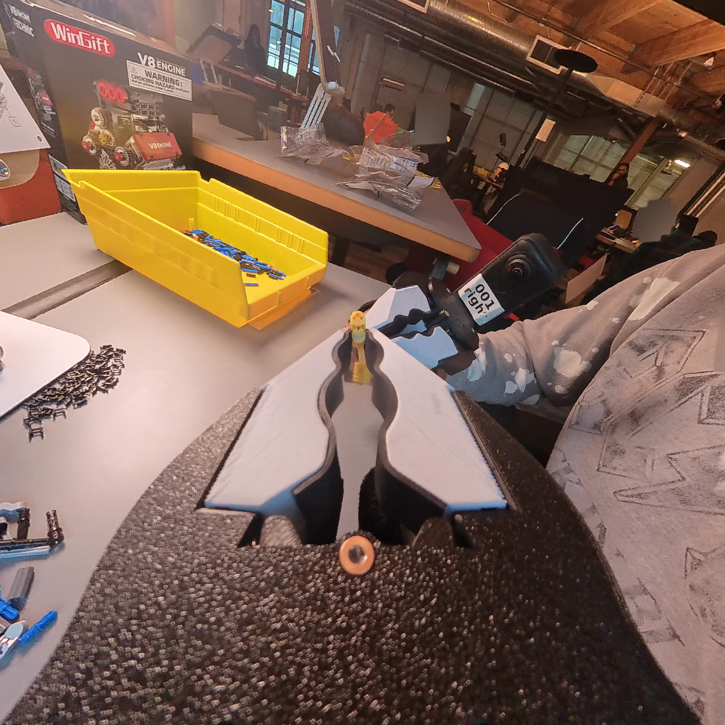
> Quick one: depth of the spot at (261, 9), in inches? Digits only.
157.8
> the camera and the dark kit box near (110, 98) more than 8 in apart? Reply YES or NO.
YES
> When you look at this picture and think about how far things are from the camera, which would you say is nearer, the yellow bin near (129, 219) or the grey table near (157, 412)?
grey table
> How much distance lies between the grey table near (157, 412) and the yellow bin near (129, 219), point to point, in inches? Digits only.
10.3
